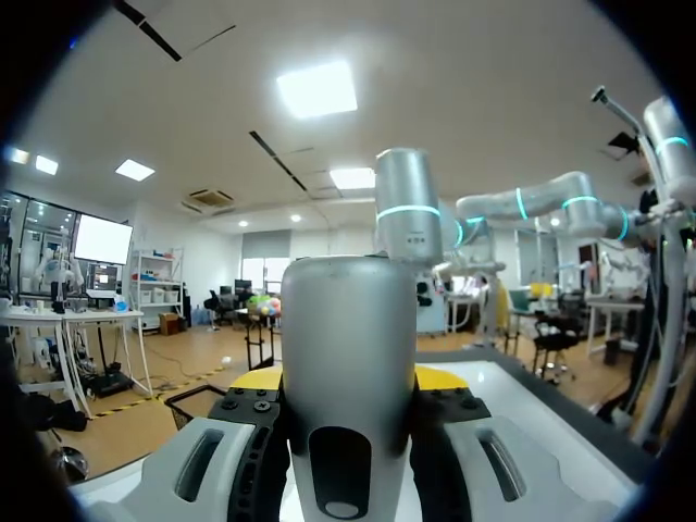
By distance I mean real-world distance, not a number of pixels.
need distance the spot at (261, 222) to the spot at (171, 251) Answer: ~2.20 m
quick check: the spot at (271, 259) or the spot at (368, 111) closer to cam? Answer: the spot at (368, 111)
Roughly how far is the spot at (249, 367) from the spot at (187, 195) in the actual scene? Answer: Looks like 3.25 m.
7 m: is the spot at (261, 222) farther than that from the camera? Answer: No
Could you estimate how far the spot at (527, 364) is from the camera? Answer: Close to 1.99 m.
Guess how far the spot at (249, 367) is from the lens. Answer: Maybe 2.08 m.
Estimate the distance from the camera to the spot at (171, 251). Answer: 3.71 m from the camera.
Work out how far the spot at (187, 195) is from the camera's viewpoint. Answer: 3.22 m from the camera.
